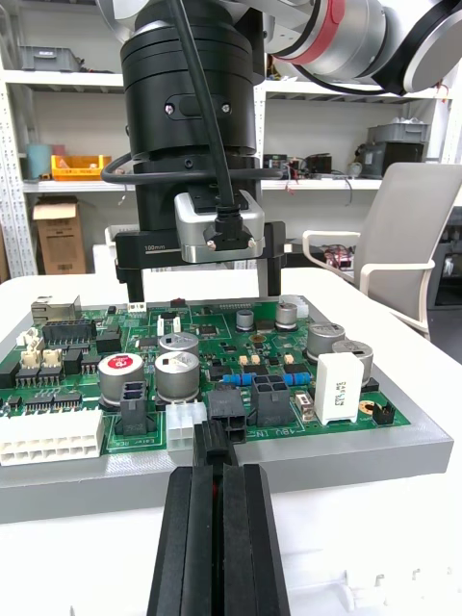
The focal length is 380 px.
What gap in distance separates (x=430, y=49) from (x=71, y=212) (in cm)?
225.8

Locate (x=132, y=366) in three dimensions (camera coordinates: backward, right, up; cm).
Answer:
(-16.0, -4.1, -2.5)

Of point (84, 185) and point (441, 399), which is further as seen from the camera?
point (84, 185)

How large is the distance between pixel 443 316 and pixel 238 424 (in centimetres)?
276.1

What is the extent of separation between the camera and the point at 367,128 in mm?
2860

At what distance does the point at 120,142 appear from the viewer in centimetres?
255.5

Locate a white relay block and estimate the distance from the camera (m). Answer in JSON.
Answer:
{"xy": [337, 385], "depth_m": 0.149}

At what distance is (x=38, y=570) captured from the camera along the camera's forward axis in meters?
0.131

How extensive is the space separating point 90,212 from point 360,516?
2683 mm

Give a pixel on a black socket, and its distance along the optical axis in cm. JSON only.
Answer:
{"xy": [227, 399], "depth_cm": 14.7}

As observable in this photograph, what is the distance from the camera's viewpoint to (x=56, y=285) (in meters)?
0.782

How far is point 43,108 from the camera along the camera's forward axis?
2.398 metres

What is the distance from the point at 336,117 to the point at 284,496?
313.9cm

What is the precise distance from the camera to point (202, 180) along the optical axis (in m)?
0.237

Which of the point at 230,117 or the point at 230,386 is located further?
the point at 230,117

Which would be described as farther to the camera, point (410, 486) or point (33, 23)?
point (33, 23)

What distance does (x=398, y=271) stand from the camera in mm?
1174

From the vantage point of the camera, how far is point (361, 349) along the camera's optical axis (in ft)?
0.585

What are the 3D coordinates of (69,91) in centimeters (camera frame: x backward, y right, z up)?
(-231.8, -98.0, 133.4)
